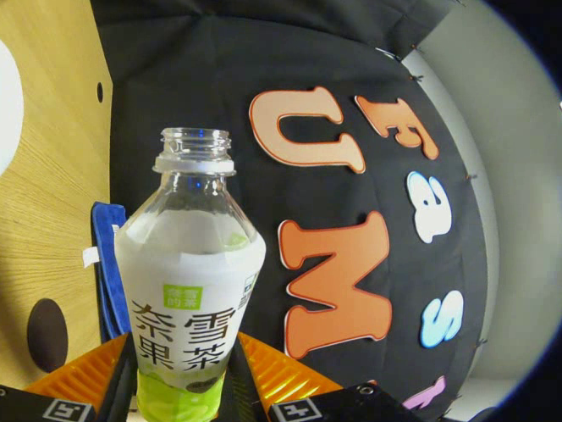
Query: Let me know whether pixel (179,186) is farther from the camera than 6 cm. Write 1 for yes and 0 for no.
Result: 1
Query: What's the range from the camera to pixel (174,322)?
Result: 8.0 cm.
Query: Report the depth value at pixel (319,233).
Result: 61.9 cm.
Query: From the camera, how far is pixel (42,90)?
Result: 20.4 cm.
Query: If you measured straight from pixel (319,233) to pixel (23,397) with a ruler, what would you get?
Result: 60.5 cm.
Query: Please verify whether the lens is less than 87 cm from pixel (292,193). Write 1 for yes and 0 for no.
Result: 1
